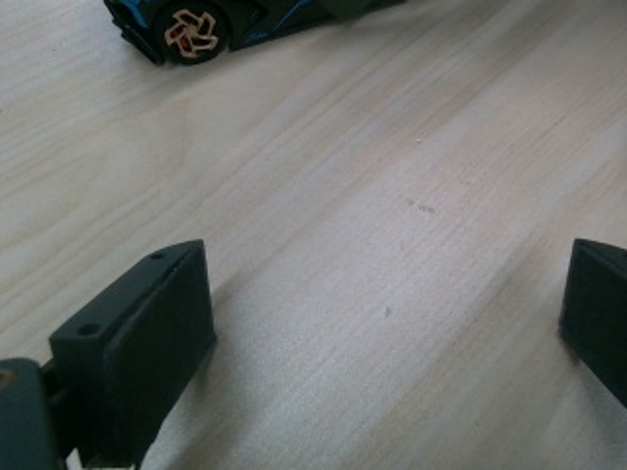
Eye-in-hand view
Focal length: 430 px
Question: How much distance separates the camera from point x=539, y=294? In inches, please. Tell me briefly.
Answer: The camera depth at point x=539, y=294 is 4.0 in.

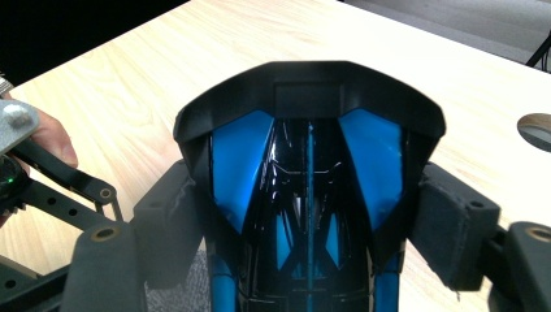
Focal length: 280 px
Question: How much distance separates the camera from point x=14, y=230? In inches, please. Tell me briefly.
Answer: The camera depth at point x=14, y=230 is 10.6 in.

